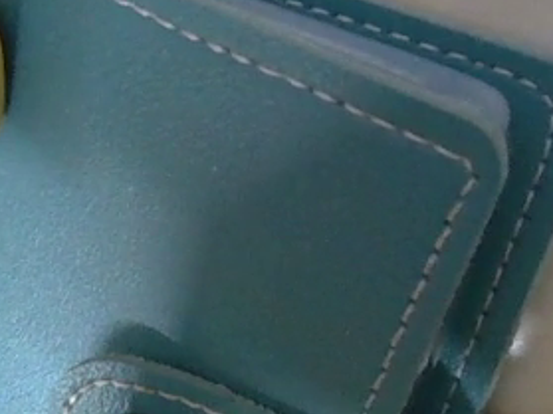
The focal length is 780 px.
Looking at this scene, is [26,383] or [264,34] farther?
[26,383]

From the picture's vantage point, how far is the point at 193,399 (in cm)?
8.8

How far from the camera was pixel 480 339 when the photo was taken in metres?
0.082

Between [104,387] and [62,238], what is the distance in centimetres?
1.8

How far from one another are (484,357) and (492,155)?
27 millimetres

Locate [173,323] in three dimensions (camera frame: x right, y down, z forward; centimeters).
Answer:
(-1.1, 1.3, 8.7)

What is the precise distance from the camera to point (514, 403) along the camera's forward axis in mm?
90

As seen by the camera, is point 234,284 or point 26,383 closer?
point 234,284

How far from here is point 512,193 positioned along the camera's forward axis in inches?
3.05

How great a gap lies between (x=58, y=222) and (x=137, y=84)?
0.022 metres

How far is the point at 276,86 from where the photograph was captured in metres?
0.073

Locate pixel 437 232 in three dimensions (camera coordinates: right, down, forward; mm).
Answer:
(14, 2, 70)

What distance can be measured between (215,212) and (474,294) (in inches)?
1.10

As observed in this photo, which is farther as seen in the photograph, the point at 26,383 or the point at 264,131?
the point at 26,383

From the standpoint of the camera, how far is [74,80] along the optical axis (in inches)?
3.31

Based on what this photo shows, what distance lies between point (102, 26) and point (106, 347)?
0.038m

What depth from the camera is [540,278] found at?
8.2 cm

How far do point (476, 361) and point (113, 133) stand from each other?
4.6cm

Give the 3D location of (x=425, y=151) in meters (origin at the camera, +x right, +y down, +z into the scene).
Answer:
(0.013, -0.005, 0.068)

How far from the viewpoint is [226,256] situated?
0.266 feet

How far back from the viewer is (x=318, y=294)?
0.255 ft
